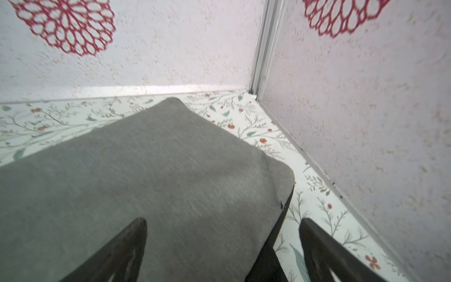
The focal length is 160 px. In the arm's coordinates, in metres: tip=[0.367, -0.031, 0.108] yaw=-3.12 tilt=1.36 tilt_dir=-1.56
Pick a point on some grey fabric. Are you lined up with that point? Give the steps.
Grey fabric: pixel (204, 235)
Spot straight below the gripper: (218, 278)
Offset right in the picture ~ -0.018 m
Offset up in the picture ~ 0.037 m
Picture right, in the arm's axes = (cos(yaw), sin(yaw)) = (cos(-3.12), sin(-3.12)) = (-1.000, -0.022)
Picture up, in the arm's axes = (-sin(yaw), cos(yaw)) = (0.022, -1.000)
Move = offset right * picture right + offset up * picture up = -0.018 * (-1.000, -0.022) + 0.037 * (0.022, -1.000) = (0.019, -0.037) m
New position = tip + move = (0.367, -0.031) + (0.019, -0.037) = (0.386, -0.068) m
Distance to move = sqrt(0.019**2 + (-0.037)**2) = 0.042 m
Lined up (within 0.02 m)? 0.042 >= 0.02, so no
